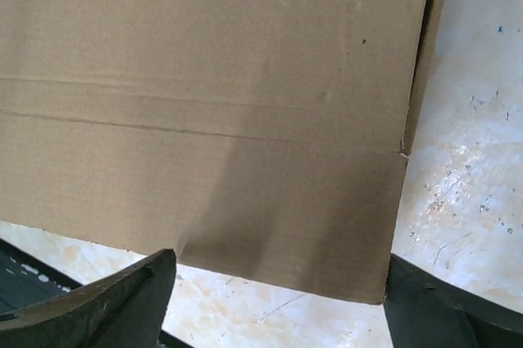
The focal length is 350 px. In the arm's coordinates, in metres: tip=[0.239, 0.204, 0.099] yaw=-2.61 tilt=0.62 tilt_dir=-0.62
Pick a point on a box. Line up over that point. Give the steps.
Box: pixel (227, 132)
Spot straight below the gripper: (272, 260)
Gap right in the picture ≈ -0.022 m
Gap up in the picture ≈ 0.053 m
Picture right, in the arm's axes = (cos(yaw), sin(yaw)) = (cos(-2.61), sin(-2.61)) = (-0.862, -0.507)
Picture up, in the arm's axes = (-sin(yaw), cos(yaw)) = (0.507, -0.862)
Move = gap right × picture right + gap up × picture up = -0.022 × (-0.862, -0.507) + 0.053 × (0.507, -0.862) = (0.046, -0.035) m
New position = tip + move = (0.239, 0.204) + (0.046, -0.035) = (0.285, 0.169) m
Length of the move = √(0.046² + (-0.035)²) = 0.058 m
Already lined up (within 0.02 m)? 0.058 ≥ 0.02, so no
